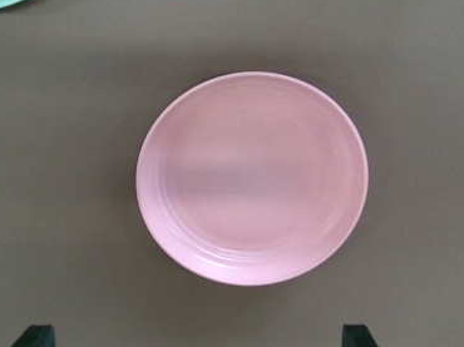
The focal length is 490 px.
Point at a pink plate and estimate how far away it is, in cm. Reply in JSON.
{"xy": [253, 172], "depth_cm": 43.8}
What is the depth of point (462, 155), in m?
0.439
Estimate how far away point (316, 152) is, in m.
0.430
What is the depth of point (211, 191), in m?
0.443
